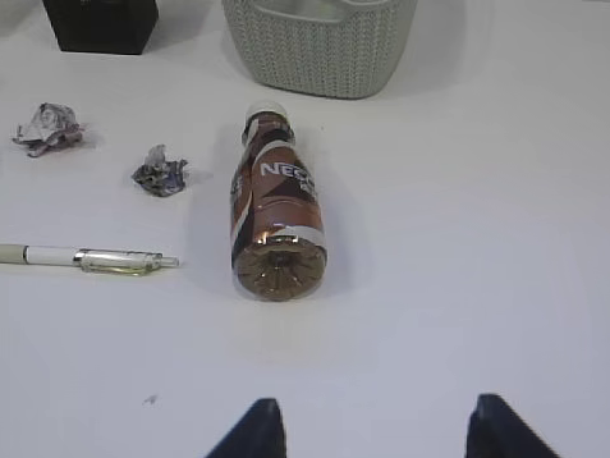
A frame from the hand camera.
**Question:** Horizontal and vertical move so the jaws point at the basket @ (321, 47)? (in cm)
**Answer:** Go 3.2 centimeters left and 3.7 centimeters up.

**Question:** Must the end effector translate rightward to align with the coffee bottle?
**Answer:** No.

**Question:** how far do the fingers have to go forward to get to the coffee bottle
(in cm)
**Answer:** Close to 24.2 centimeters.

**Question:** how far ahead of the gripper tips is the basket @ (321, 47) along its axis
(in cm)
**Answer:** 42.5 centimeters in the pointing direction.

